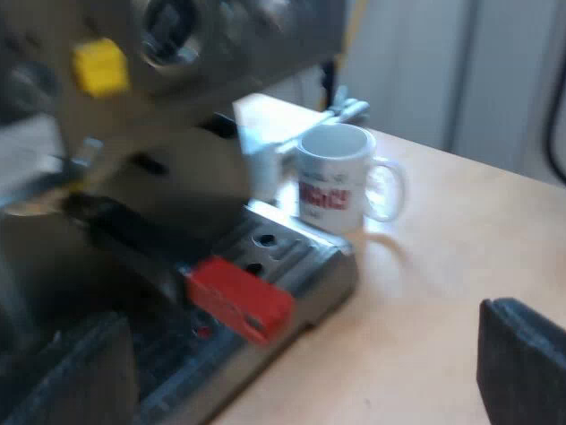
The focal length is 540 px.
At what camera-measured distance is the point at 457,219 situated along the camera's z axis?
602mm

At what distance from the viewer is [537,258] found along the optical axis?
539 millimetres

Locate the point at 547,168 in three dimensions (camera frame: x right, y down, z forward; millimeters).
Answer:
(643, -108, 1325)

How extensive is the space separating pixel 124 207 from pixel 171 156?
15.7 cm

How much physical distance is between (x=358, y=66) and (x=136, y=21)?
151.7cm

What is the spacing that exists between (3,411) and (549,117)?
1384mm

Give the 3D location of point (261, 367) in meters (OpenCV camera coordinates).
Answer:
(-0.017, 0.123, 0.432)

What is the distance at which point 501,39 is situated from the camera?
1.30 meters

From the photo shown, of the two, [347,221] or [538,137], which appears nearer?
[347,221]

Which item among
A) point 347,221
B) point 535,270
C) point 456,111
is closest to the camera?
point 535,270

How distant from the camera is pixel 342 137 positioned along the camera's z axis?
0.60 metres

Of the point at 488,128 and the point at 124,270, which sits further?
the point at 488,128

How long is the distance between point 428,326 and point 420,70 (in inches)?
47.00

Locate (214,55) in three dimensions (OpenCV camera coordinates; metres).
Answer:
(-0.037, -0.085, 0.299)

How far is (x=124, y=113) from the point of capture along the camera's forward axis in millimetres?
264

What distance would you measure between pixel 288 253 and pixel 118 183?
15.4cm

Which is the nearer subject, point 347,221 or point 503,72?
point 347,221

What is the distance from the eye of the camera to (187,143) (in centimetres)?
45.0

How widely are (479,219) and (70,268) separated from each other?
0.42m

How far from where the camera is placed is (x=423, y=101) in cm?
155.5

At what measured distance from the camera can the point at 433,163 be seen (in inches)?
27.97

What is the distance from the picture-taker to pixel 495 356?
0.355 ft

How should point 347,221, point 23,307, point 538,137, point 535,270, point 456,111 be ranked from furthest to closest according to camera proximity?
1. point 456,111
2. point 538,137
3. point 347,221
4. point 535,270
5. point 23,307
